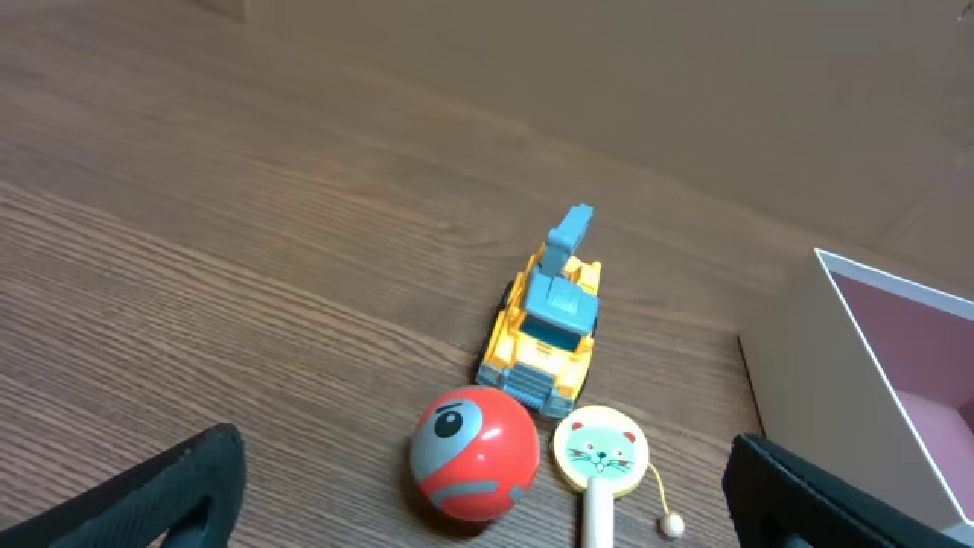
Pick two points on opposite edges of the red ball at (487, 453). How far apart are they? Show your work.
True size ≈ 5.6 cm
Opposite edges: (411, 453), (539, 453)
Apparent size = 539 − 411 = 128 px
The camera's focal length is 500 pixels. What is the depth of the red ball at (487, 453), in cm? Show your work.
Distance = focal length × true size / apparent size = 500 × 5.6 / 128 = 21.9 cm
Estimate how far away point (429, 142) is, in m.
0.503
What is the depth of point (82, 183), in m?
0.332
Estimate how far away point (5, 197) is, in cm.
30.5
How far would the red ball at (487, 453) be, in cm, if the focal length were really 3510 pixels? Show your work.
Distance = focal length × true size / apparent size = 3510 × 5.6 / 128 = 153.6 cm
